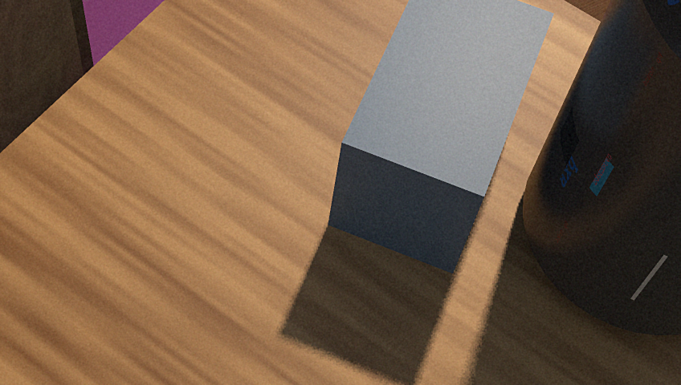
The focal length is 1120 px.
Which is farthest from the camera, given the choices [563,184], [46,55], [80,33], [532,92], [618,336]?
[80,33]

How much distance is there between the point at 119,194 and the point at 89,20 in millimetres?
369

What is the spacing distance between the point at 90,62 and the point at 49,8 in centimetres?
8.6

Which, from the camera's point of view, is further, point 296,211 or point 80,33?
point 80,33

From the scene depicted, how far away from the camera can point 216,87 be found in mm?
334

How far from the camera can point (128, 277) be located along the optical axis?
30.1cm

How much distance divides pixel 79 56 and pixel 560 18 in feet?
1.04

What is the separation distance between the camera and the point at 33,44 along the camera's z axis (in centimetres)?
53.4

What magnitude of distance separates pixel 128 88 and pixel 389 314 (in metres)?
0.10

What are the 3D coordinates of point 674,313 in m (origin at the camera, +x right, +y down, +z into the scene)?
(0.086, 0.031, 0.287)

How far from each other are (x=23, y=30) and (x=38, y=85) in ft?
0.15

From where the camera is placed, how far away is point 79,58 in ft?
1.96

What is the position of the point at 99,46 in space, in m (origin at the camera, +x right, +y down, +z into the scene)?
(-0.139, -0.085, 0.649)

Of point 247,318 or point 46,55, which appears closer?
point 247,318

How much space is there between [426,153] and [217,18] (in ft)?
0.33

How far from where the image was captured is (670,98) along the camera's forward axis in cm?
22.5

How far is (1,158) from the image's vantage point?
31.5cm

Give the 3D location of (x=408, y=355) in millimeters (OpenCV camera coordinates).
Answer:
(18, 43, 297)

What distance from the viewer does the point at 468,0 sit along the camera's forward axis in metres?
0.30

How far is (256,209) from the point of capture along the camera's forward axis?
0.32 m

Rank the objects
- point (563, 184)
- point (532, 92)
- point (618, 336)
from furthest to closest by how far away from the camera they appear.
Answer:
point (532, 92) > point (618, 336) > point (563, 184)

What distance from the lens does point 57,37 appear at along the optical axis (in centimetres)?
55.8
